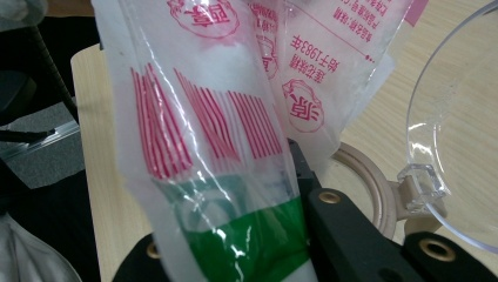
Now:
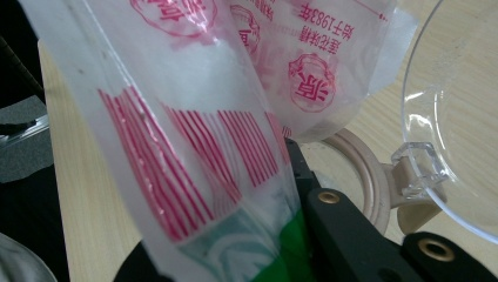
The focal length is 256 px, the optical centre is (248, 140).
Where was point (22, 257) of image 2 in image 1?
[51, 258]
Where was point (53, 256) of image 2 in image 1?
[78, 259]
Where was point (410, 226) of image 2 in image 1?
hidden
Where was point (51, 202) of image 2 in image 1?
[76, 208]
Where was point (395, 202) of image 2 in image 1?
[401, 215]
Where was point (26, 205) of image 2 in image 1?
[54, 209]
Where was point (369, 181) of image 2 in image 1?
[378, 196]
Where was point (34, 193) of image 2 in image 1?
[61, 199]
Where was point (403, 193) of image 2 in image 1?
[408, 207]
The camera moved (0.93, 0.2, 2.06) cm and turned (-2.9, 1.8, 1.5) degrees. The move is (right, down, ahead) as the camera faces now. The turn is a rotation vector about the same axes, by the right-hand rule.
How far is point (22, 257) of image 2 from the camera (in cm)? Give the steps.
In image 1: (51, 258)
Lens distortion: small
Without the rotation = (51, 258) rotated by (2.9, -1.8, -1.5) degrees = (46, 250)
Parallax in x = 46 - 22 = 24 px
Pixels from centre = 46 - 248 = -202 px
Depth = (focal length · move right - pixels from centre · move ahead) / parallax = (256 · 0.93 - (-202) · 2.06) / 24 = (238.08 - (-416.12)) / 24 = 654.2 / 24 = 27.3 cm
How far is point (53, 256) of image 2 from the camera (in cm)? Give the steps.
In image 1: (78, 259)
Lens distortion: small
Without the rotation = (78, 259) rotated by (2.9, -1.8, -1.5) degrees = (73, 250)
Parallax in x = 73 - 53 = 20 px
Pixels from centre = 73 - 248 = -175 px
Depth = (focal length · move right - pixels from centre · move ahead) / parallax = (256 · 0.93 - (-175) · 2.06) / 20 = (238.08 - (-360.5)) / 20 = 598.58 / 20 = 29.9 cm
